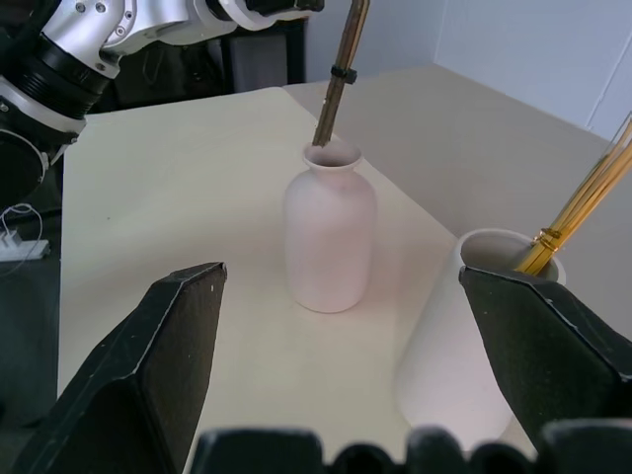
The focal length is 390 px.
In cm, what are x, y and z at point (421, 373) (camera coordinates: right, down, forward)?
(6.9, 8.6, 24.3)

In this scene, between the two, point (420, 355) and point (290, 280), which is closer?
point (420, 355)

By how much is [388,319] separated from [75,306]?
0.277 metres

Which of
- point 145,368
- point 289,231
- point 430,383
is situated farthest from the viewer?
point 289,231

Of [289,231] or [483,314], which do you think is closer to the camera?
[483,314]

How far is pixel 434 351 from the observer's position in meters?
0.227

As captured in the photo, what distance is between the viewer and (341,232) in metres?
0.286

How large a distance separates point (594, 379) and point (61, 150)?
33.5 centimetres

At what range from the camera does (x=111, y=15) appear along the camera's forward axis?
249mm

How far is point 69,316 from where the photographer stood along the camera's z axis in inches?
13.30

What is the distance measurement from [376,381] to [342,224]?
12.0cm

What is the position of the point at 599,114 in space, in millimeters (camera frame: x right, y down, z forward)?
(459, -194, 612)

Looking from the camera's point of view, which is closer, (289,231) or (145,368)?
(145,368)

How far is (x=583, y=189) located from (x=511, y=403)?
150 millimetres

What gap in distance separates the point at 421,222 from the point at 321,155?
199mm

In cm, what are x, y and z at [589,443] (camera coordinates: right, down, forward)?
(3.5, 2.6, 4.8)

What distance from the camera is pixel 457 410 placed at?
0.225 meters

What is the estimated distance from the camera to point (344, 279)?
1.034ft

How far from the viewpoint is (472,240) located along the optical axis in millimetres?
217

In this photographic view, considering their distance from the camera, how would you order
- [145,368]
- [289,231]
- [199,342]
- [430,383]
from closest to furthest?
[145,368] < [199,342] < [430,383] < [289,231]

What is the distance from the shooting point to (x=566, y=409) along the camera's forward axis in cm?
6.6

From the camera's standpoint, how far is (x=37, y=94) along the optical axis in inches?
10.14

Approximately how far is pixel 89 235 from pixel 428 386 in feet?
1.238
